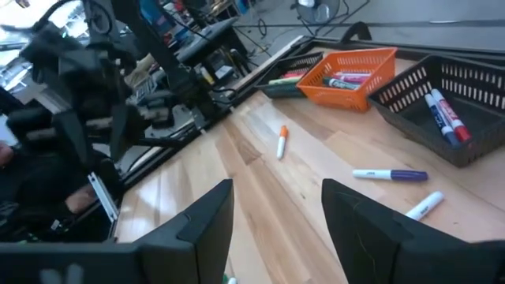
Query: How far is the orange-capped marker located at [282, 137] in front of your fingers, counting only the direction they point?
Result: 36.8 cm
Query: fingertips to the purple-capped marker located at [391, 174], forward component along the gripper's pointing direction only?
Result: 17.6 cm
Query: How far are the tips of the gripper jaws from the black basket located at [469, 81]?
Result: 34.4 cm
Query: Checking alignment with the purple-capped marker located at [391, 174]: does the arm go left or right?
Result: right
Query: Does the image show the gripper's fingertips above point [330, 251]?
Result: yes
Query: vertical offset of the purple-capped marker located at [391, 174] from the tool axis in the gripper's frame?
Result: down 8.7 cm
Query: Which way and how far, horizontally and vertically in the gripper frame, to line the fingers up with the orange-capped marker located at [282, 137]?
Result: right 4.5 cm and down 10.8 cm
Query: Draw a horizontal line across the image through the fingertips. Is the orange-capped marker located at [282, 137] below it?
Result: no
